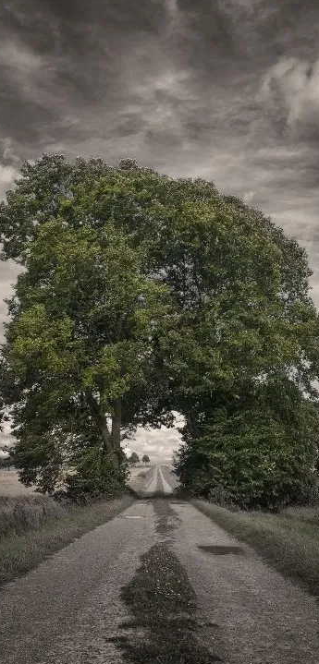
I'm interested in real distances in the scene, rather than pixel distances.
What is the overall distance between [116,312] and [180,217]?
6.83 metres

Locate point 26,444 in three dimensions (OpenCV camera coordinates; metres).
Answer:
(-7.05, 5.97, 28.44)

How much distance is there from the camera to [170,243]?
3292 cm

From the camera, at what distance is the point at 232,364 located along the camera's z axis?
30259 millimetres

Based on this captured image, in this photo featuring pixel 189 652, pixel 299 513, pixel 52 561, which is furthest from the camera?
pixel 299 513

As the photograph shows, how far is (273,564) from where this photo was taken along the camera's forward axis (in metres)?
12.2

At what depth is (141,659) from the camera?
19.7 feet

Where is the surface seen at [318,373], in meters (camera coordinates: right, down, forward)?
(9.91, 2.59, 33.53)

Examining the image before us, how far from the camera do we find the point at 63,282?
28.4m

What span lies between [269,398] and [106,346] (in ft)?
35.4

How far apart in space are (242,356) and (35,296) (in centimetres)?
1177

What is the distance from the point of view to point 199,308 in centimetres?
3434

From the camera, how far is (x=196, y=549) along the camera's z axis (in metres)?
14.2

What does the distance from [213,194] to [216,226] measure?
13.3ft

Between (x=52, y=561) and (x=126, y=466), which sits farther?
(x=126, y=466)

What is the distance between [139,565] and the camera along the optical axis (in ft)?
38.1

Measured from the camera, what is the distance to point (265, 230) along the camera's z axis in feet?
111

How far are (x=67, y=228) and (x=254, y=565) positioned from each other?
22961 mm

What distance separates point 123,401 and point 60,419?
6789 millimetres

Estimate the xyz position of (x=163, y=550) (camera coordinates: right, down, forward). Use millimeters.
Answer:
(93, 5519, 13497)

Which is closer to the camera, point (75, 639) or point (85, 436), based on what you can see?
point (75, 639)

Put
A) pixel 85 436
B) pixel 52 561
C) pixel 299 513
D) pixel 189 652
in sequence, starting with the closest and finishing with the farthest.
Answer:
pixel 189 652 → pixel 52 561 → pixel 299 513 → pixel 85 436

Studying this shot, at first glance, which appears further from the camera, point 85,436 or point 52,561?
point 85,436
